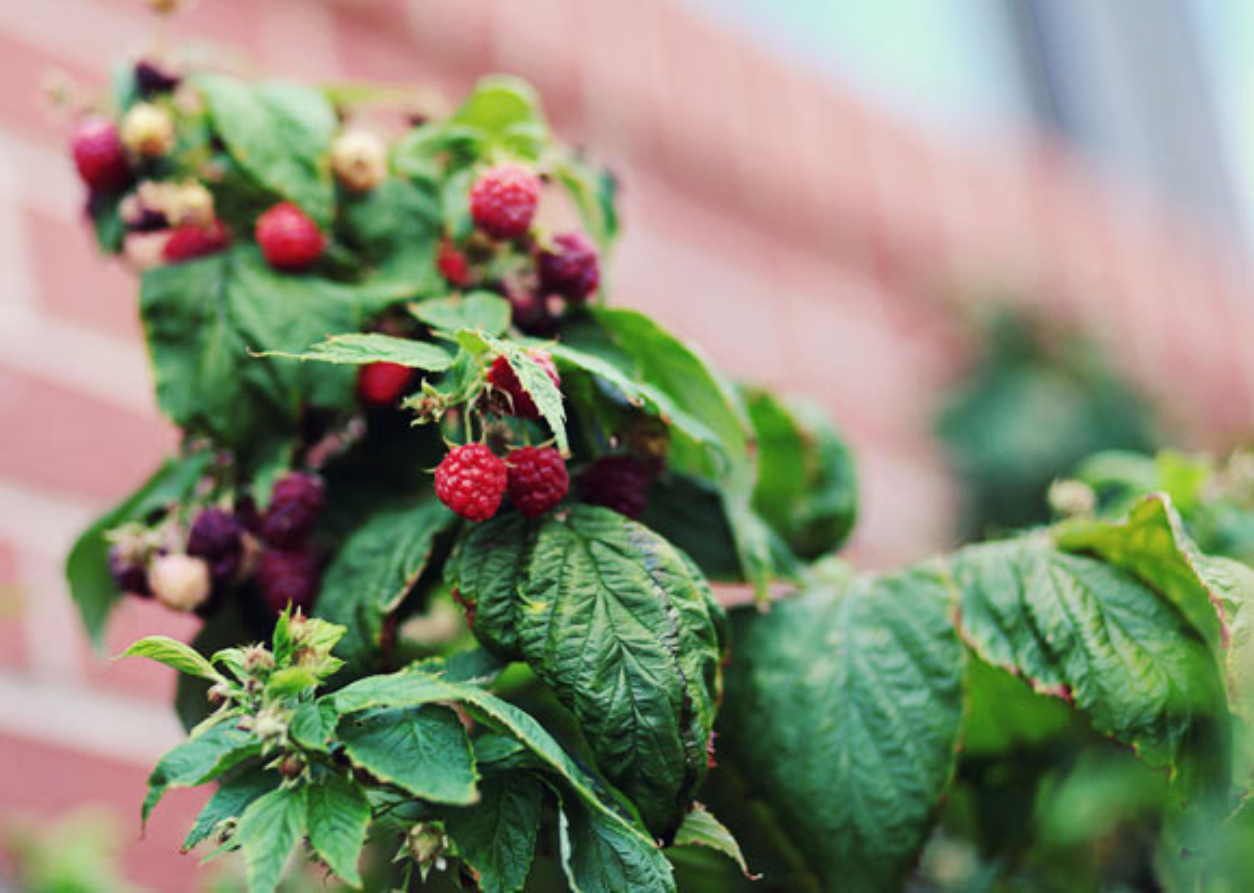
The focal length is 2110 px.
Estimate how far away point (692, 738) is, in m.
0.469
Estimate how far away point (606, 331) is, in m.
0.549
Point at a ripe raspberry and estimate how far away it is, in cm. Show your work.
Location: (619, 483)
Edges: (580, 487), (656, 476)
Size in the image = √((656 - 580)² + (487 - 476)²) = 77 px
Physical size ≈ 1.9 cm
Depth = focal length · physical size / size in the image = 2110 · 1.9 / 77 = 52.1 cm
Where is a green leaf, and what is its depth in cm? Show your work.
Location: (606, 641)
Edges: (515, 515), (701, 779)
Size in the image = √((701 - 515)² + (779 - 515)²) = 323 px
Physical size ≈ 7.3 cm
Depth = focal length · physical size / size in the image = 2110 · 7.3 / 323 = 47.7 cm
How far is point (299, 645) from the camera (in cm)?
46.9
